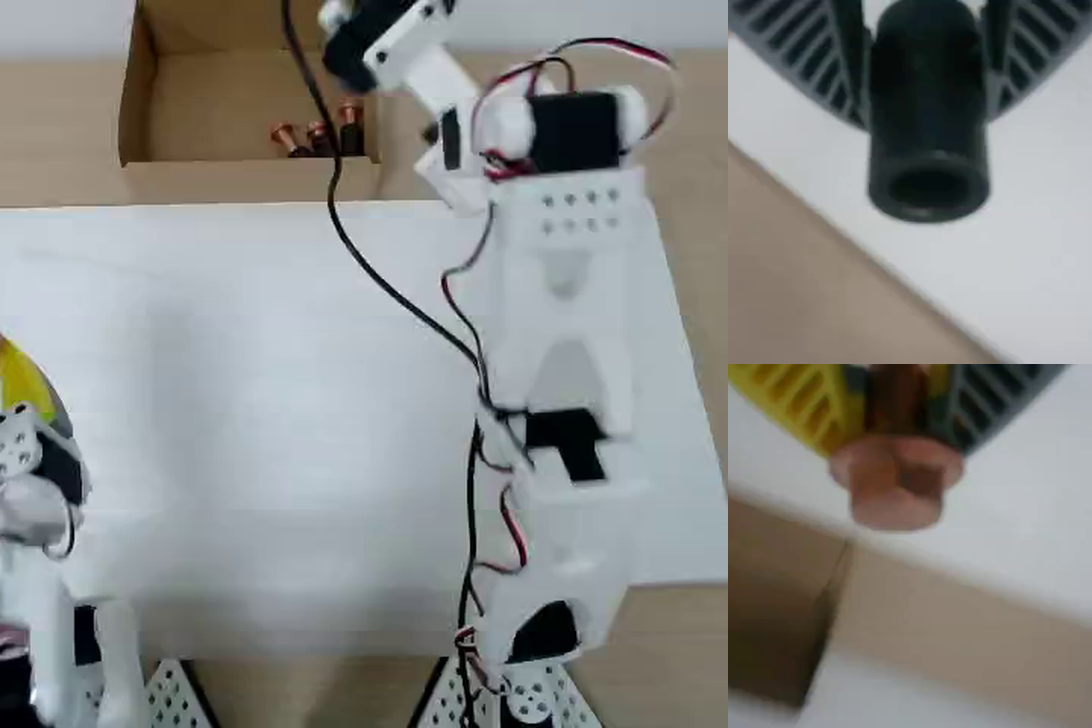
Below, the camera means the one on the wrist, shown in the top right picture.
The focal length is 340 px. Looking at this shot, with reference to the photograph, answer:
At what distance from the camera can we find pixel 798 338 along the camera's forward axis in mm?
270

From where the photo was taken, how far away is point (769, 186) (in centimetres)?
27.6

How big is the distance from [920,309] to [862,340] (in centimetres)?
5.6

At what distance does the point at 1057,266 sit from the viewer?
336mm

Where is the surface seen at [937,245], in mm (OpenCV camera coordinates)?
(25, 57, 311)

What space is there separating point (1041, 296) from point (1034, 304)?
1.1cm

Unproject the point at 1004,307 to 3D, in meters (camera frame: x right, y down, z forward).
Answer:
(0.087, 0.116, 0.319)

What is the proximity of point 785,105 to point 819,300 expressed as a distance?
0.542 feet

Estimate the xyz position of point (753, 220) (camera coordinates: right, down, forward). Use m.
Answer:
(-0.125, 0.031, 0.271)

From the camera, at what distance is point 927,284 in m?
0.31

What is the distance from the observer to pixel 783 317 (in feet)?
0.88

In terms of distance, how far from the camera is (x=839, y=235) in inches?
11.38

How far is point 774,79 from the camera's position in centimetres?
28.7

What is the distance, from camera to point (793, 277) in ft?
0.90

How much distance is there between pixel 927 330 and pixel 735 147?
0.22 m

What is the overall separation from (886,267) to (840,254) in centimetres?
4.2

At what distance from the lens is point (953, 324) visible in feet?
1.01
